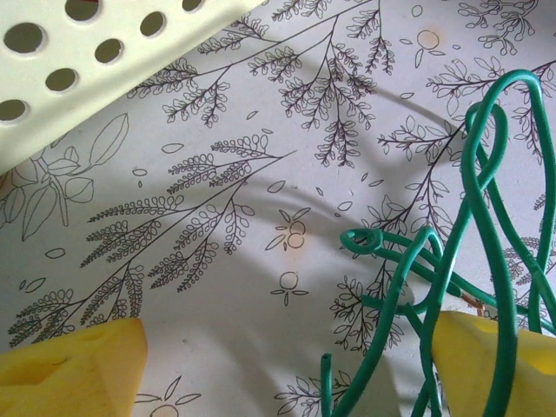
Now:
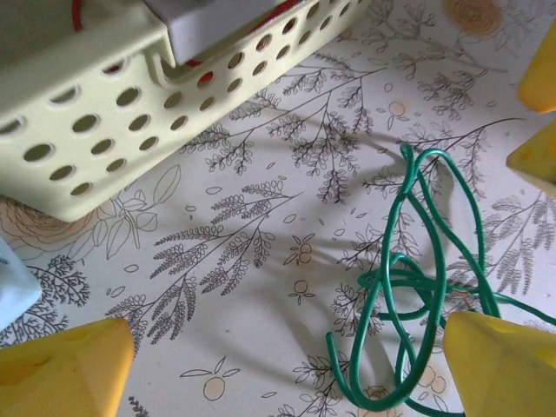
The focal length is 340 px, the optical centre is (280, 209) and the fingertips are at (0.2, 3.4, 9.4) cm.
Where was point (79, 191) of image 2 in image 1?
out of view
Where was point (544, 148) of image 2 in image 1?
out of view
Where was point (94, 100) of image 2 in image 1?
out of view
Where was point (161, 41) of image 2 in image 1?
out of view
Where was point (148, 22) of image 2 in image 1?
out of view
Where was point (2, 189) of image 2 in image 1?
out of view
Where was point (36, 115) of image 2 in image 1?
out of view
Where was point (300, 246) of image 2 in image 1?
[289, 224]
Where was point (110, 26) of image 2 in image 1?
out of view
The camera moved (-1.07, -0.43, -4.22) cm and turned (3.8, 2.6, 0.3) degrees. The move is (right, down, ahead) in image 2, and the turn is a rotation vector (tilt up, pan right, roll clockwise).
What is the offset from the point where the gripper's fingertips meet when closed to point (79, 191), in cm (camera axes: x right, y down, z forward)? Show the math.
Match in image 1: out of view, so can't triangulate
Depth ≈ 12.3 cm
Right of the camera = (x - centre x) × depth / focal length = (79 - 280) × 12.3 / 340 = -7.3 cm
Down from the camera = (y - centre y) × depth / focal length = (191 - 209) × 12.3 / 340 = -0.7 cm
From the fingertips = (right, down, depth) - fingertips = (-7.3, -0.7, 12.3) - (0.2, 3.4, 9.4) = (-7.5, -4.1, 2.9) cm
Between the fingers? no
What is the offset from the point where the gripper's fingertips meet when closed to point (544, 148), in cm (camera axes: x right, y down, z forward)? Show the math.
Match in image 1: out of view, so can't triangulate
Depth ≈ 10.1 cm
Right of the camera = (x - centre x) × depth / focal length = (544 - 280) × 10.1 / 340 = 7.8 cm
Down from the camera = (y - centre y) × depth / focal length = (148 - 209) × 10.1 / 340 = -1.8 cm
From the fingertips = (right, down, depth) - fingertips = (7.8, -1.8, 10.1) - (0.2, 3.4, 9.4) = (7.6, -5.2, 0.7) cm
Between the fingers? no
